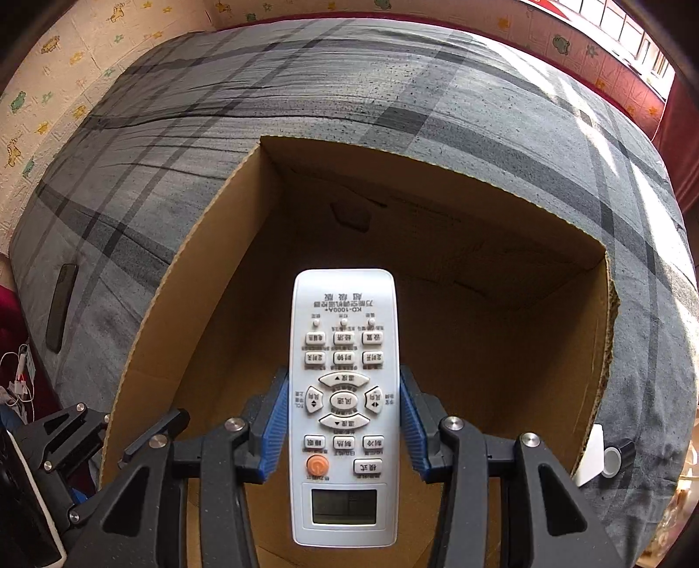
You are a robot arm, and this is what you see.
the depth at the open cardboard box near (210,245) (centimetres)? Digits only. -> 13.6
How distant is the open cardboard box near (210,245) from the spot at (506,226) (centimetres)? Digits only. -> 16.4
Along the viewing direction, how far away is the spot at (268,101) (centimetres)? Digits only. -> 33.8
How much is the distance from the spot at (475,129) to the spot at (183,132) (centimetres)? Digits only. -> 46.9
